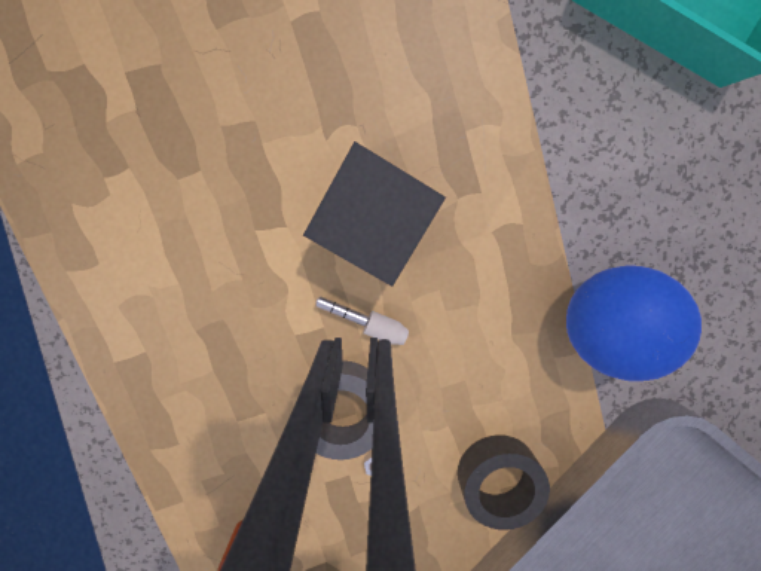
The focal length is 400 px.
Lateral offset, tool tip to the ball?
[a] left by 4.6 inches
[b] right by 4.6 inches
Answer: b
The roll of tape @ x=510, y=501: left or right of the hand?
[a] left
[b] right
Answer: b
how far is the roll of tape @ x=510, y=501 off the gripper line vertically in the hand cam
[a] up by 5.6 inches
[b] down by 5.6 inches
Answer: b
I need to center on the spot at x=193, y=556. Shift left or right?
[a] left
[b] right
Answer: a
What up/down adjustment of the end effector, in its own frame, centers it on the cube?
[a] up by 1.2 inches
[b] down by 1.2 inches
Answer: a
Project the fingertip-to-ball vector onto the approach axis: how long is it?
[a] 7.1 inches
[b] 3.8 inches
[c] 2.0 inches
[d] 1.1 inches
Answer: c
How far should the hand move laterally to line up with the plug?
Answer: Right by 0.1 inches
